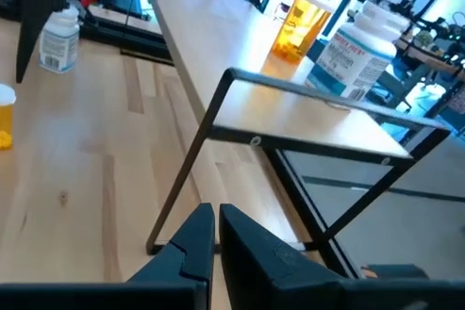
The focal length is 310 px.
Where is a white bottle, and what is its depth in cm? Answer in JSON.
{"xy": [359, 52], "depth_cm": 25.2}
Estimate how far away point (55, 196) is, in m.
0.282
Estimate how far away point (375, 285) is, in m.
0.035
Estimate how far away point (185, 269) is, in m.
0.063
